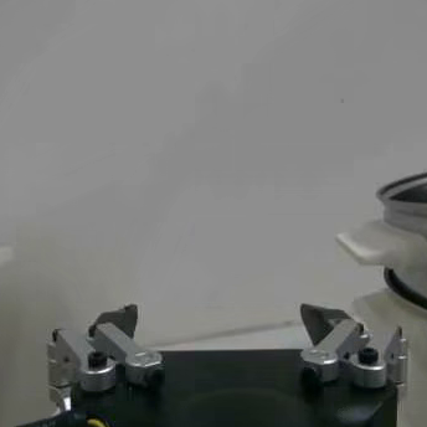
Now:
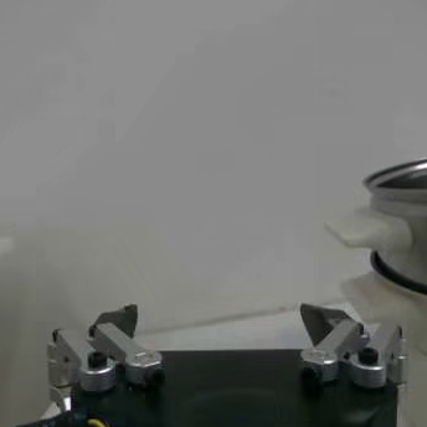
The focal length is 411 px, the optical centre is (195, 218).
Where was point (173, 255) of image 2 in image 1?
[176, 265]
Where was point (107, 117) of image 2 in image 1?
[109, 124]
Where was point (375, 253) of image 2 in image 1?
[390, 271]
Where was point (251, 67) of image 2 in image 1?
[257, 74]
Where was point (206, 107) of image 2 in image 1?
[211, 115]
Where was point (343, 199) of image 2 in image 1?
[351, 209]
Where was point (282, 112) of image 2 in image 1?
[288, 120]
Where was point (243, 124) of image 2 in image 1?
[249, 132]
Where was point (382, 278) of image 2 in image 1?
[399, 297]
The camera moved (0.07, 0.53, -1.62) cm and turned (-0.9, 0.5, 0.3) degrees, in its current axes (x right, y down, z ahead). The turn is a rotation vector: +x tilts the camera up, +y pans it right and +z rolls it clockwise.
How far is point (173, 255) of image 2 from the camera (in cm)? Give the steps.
In image 1: (176, 265)
Lens distortion: small
Without the rotation = (176, 265) rotated by (0.9, -0.5, -0.3) degrees = (173, 259)
Shift in y = 259 - 255 = 4 px, too small to triangulate
Estimated depth ~ 66.2 cm
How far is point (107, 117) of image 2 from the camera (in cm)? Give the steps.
In image 1: (109, 124)
Lens distortion: small
Without the rotation = (109, 124) rotated by (0.9, -0.5, -0.3) degrees = (104, 117)
Shift in x = 104 - 107 = -3 px, too small to triangulate
Estimated depth ~ 63.9 cm
